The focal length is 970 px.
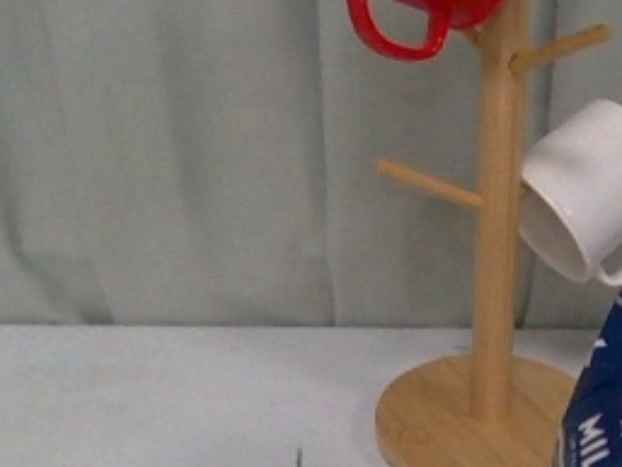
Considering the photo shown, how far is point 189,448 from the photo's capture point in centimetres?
53.5

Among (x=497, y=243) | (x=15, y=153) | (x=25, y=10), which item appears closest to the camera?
(x=497, y=243)

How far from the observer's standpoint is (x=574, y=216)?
0.451 m

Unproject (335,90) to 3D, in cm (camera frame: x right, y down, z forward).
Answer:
(1.4, -7.5, 53.1)

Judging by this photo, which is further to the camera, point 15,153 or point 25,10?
point 15,153

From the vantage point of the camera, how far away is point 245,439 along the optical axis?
0.540 m

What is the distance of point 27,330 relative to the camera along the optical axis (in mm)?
669

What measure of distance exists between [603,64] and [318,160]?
0.551 feet

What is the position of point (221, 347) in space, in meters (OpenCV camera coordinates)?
(-0.056, 0.074, 0.632)

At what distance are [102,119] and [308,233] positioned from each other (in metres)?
0.132

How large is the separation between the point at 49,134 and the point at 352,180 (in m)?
0.172

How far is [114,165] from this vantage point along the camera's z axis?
1.885 ft

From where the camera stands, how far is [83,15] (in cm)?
52.7

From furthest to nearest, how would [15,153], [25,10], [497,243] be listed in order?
[15,153] > [25,10] > [497,243]

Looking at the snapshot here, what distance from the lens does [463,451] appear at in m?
0.495

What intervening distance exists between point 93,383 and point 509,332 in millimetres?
262

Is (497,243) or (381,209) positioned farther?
(381,209)

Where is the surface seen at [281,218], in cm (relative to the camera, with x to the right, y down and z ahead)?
(-1.6, -0.8, 58.8)

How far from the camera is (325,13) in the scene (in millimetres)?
511

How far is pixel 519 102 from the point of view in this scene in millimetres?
436

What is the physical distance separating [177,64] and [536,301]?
0.860 feet
